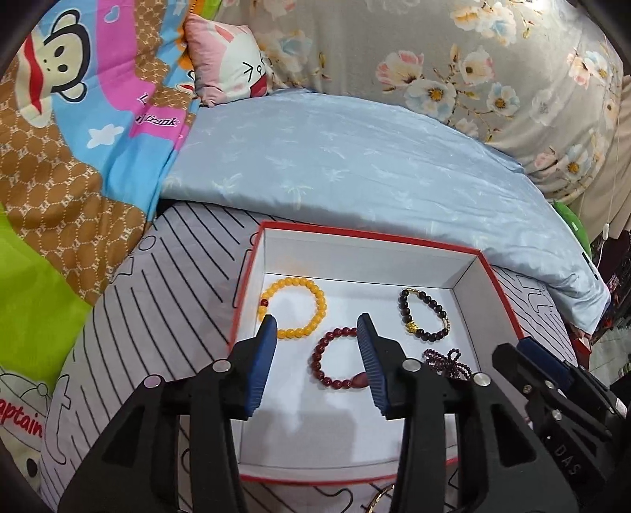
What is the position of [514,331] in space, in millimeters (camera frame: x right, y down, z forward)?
(179, 67, 156)

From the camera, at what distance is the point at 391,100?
82.7 centimetres

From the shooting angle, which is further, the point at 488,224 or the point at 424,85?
the point at 424,85

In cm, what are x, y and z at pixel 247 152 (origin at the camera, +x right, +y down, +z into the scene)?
(-11.0, -16.9, 35.7)

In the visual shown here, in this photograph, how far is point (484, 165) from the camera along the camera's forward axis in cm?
66.0

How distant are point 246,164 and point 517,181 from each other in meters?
0.99

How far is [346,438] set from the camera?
0.460 ft

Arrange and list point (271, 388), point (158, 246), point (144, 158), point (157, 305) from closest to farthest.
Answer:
point (271, 388) < point (157, 305) < point (158, 246) < point (144, 158)

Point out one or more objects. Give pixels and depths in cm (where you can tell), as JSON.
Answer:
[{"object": "pale blue quilt", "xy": [355, 158], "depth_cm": 40.4}, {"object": "dark bracelet", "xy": [424, 315]}, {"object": "red-edged box", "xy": [469, 253], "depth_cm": 22.3}, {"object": "red bracelet", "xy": [337, 363]}, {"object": "cartoon blanket", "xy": [79, 138]}, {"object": "yellow bracelet", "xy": [293, 309]}]

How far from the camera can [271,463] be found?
0.12 meters

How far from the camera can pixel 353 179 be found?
34.1cm

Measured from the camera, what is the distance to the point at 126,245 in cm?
23.6

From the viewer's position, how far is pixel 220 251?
24.9 cm

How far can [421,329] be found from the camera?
210mm

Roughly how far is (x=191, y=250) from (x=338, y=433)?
0.749ft

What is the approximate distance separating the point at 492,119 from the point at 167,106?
3.899 ft

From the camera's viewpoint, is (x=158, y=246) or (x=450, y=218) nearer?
(x=158, y=246)

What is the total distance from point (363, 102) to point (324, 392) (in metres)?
0.97
